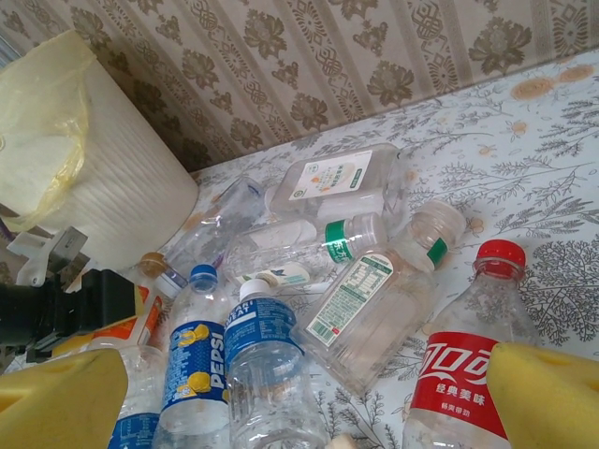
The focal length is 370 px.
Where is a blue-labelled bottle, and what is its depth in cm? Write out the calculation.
Position in the image: (272, 375)
Endpoints: (226, 369), (305, 363)
Size in the image = sqrt((305 - 226)^2 + (369 - 363)^2) = 79 px
True size: about 6.0 cm
Depth = focal length * true size / size in the image = 370 * 6.0 / 79 = 28.1 cm
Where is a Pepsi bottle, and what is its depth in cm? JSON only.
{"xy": [197, 366], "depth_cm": 30.0}
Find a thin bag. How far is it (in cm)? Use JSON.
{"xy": [42, 112], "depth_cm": 43.6}
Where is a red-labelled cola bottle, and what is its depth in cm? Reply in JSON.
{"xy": [468, 375], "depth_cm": 18.7}
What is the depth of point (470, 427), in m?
0.176
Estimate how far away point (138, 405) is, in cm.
31.6
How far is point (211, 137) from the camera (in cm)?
71.6
